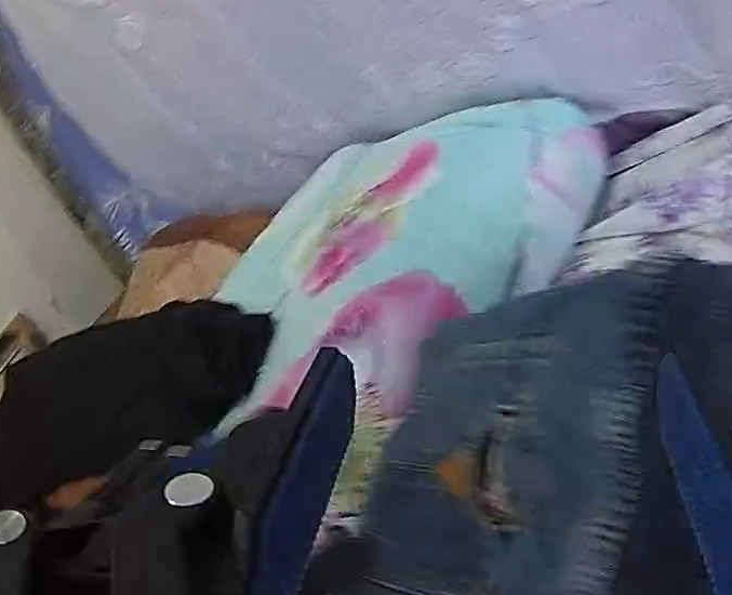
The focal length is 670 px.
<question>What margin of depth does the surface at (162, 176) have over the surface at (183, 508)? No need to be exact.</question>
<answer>43 inches.</answer>
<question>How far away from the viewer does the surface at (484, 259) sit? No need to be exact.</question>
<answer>21 inches.</answer>
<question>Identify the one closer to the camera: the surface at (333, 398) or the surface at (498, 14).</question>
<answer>The surface at (333, 398).</answer>
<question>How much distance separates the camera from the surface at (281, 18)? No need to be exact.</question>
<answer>28 inches.</answer>
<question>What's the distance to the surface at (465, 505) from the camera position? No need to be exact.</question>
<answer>10 inches.</answer>
